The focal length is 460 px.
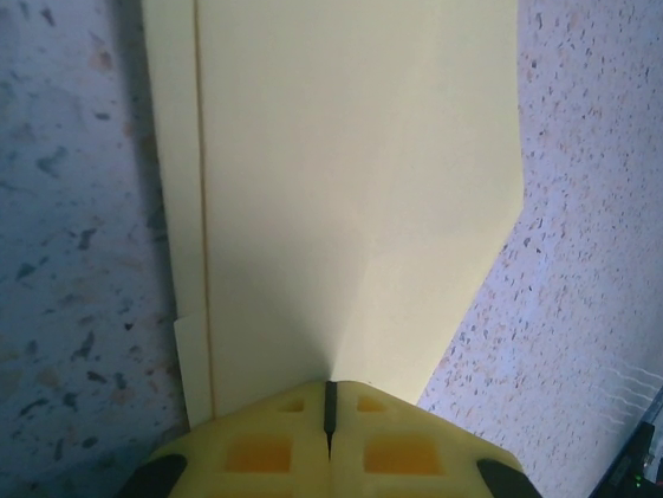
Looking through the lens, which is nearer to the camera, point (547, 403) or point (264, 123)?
point (264, 123)

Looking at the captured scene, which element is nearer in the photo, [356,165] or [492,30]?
[356,165]

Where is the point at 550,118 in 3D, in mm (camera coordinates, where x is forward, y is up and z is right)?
(139, 40, 66)

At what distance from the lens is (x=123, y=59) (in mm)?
53

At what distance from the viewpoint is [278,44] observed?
0.067 meters

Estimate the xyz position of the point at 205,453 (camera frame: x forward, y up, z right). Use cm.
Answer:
(6.4, -2.8, -1.8)

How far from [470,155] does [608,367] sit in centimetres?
24.1

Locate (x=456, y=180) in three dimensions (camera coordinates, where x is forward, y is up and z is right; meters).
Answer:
(0.110, 0.016, 0.030)

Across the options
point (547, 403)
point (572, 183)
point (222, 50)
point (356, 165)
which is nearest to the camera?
point (222, 50)

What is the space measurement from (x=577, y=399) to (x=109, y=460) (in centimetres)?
25.2

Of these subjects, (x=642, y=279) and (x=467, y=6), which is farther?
(x=642, y=279)

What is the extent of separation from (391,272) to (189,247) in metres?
0.049

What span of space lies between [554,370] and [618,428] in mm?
224

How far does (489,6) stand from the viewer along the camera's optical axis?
0.338 ft

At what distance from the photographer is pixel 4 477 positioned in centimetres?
5.6

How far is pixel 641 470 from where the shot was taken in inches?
16.20

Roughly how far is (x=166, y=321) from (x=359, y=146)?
45mm

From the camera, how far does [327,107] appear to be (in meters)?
0.077

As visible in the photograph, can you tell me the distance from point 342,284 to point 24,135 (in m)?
0.058

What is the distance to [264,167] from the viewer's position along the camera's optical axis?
71mm

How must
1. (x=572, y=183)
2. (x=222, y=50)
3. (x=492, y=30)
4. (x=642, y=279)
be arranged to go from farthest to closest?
(x=642, y=279)
(x=572, y=183)
(x=492, y=30)
(x=222, y=50)

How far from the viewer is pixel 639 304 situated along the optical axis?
1.014 ft

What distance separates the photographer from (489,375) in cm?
15.6
